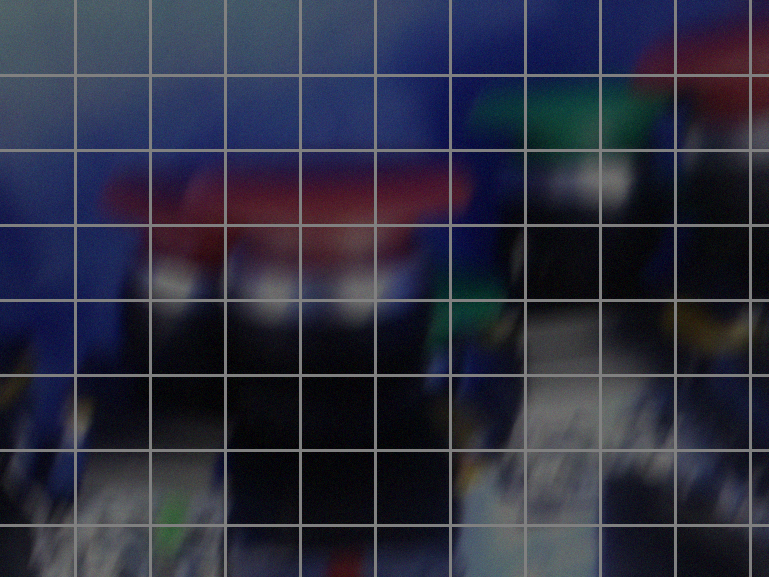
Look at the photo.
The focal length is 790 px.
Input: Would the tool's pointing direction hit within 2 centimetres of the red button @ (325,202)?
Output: nope
